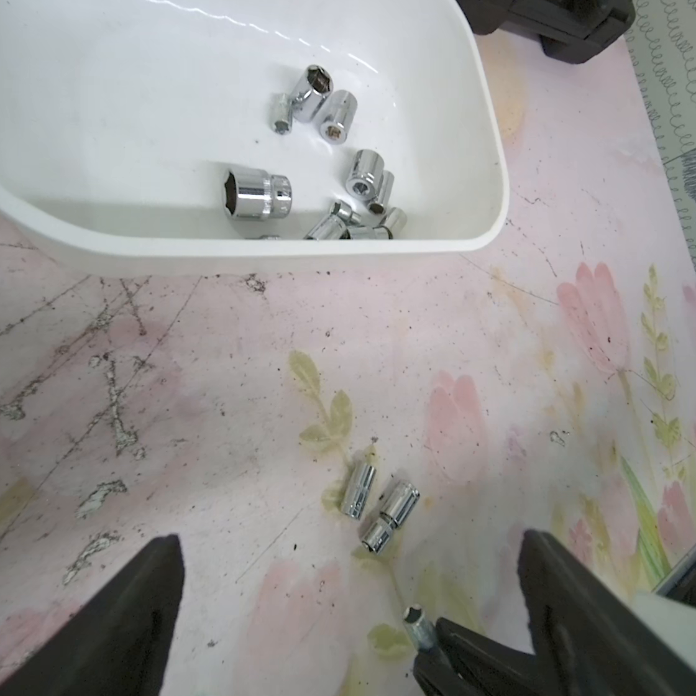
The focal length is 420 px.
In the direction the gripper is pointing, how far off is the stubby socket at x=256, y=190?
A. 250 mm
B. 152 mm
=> B. 152 mm
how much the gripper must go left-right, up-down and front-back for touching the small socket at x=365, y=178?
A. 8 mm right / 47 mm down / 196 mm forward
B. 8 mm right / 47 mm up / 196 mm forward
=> B. 8 mm right / 47 mm up / 196 mm forward
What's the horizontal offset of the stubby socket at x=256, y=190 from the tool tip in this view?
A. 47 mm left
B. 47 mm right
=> A. 47 mm left
